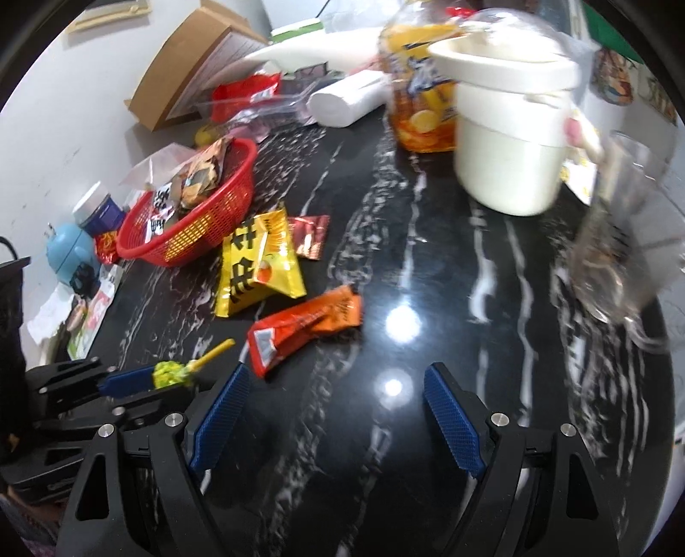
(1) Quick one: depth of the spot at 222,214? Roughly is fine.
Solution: 8 inches
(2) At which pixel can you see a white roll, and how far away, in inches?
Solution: 343,103, 11 inches
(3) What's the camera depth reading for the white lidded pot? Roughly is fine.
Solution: 5 inches
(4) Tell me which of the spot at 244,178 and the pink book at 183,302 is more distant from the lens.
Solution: No pink book in view
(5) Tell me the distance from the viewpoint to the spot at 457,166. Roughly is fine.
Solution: 8 inches
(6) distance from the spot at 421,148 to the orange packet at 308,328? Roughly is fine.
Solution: 9 inches
